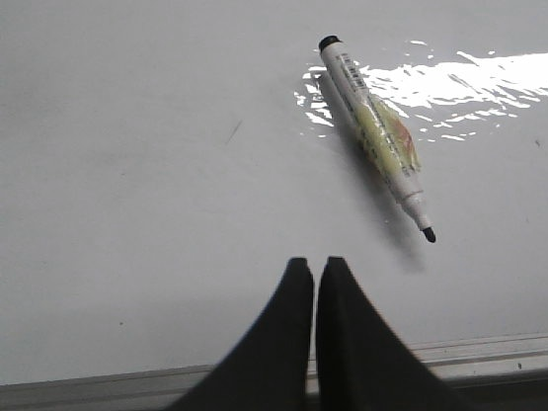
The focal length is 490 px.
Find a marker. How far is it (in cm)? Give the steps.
Position in the image: (382, 133)
Edges: (323, 38), (425, 202)
Size in pixels = √((425 − 323)² + (202 − 38)²) = 193 px
True size ≈ 11.0 cm
Distance from the camera = focal length × true size / size in pixels = 490 × 11.0 / 193 = 27.9 cm
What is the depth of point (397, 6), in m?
0.324
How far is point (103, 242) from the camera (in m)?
0.259
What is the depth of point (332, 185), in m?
0.276
